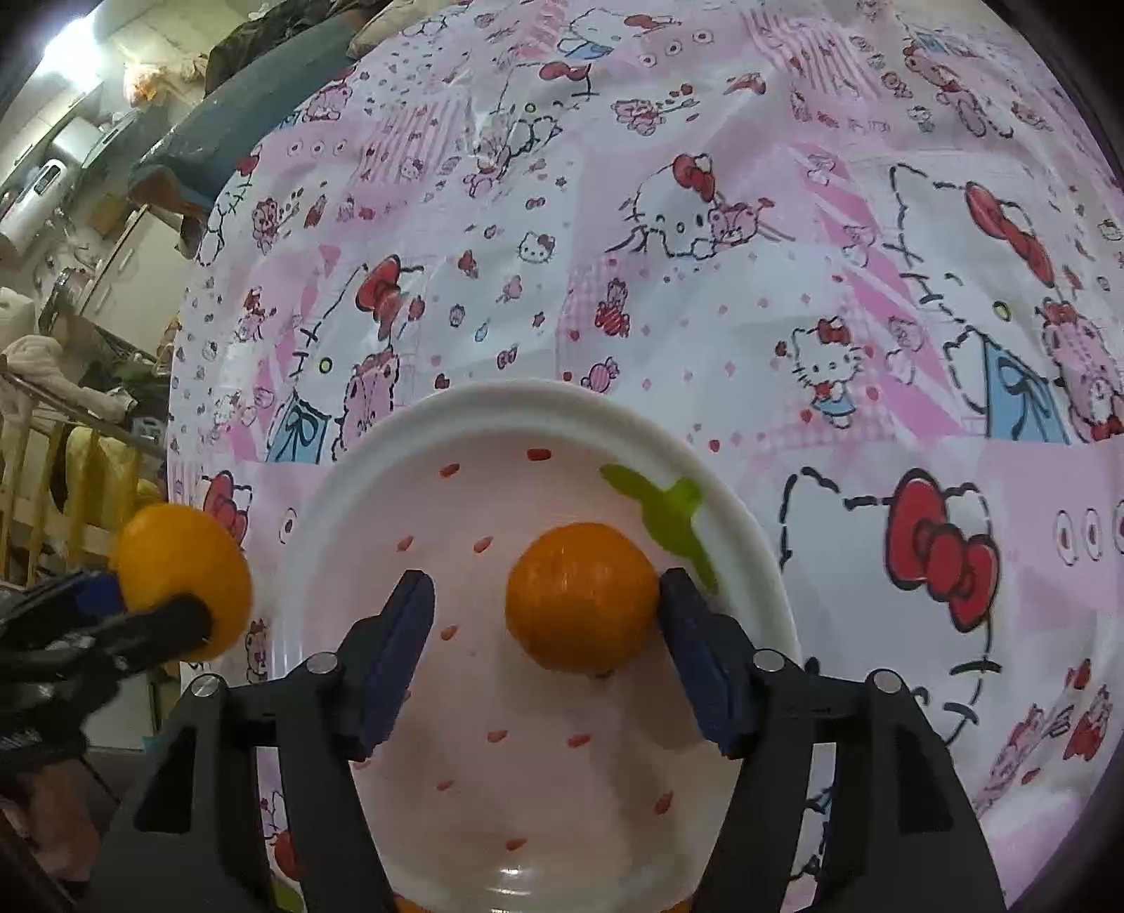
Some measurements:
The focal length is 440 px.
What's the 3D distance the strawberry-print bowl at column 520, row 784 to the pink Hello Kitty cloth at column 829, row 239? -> 23.5 cm
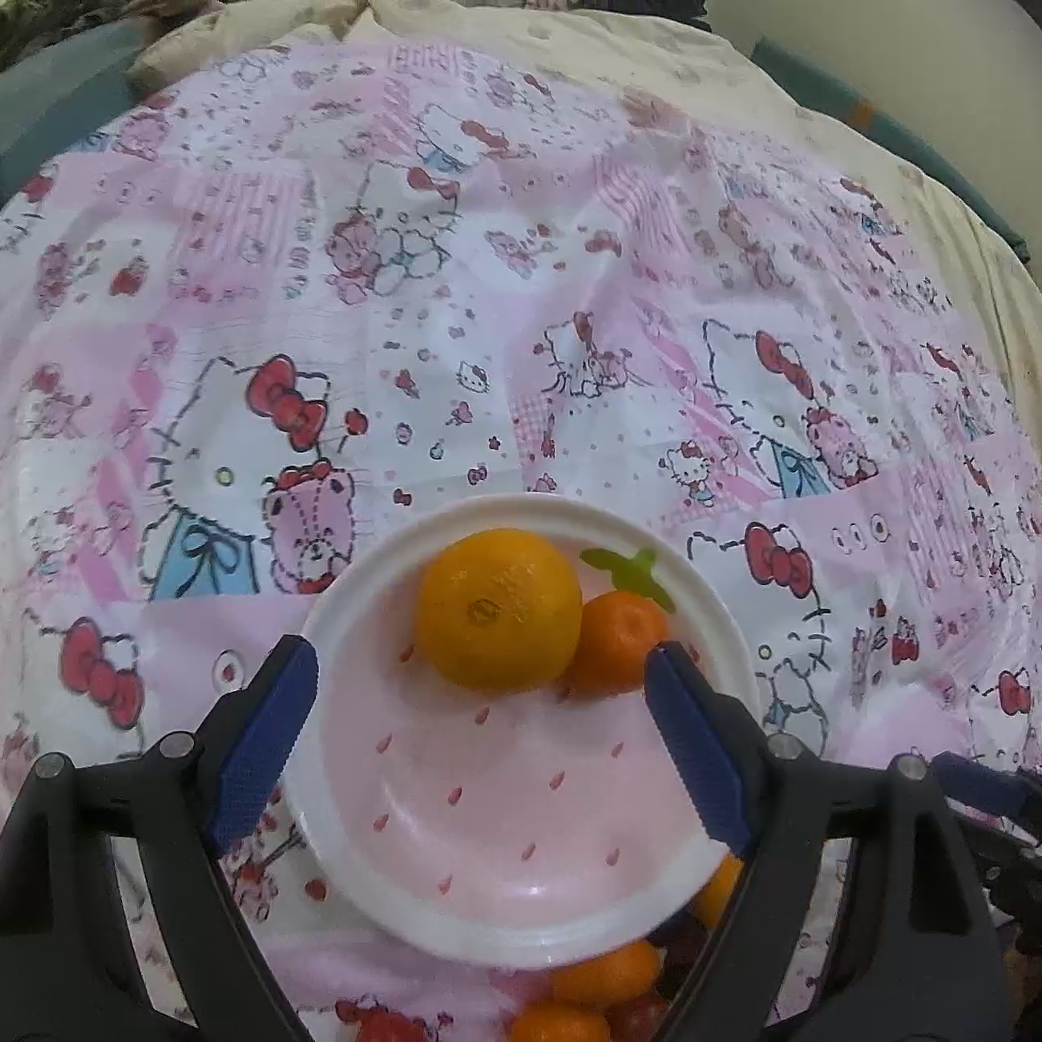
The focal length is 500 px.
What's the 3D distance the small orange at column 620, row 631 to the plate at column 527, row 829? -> 9.3 cm
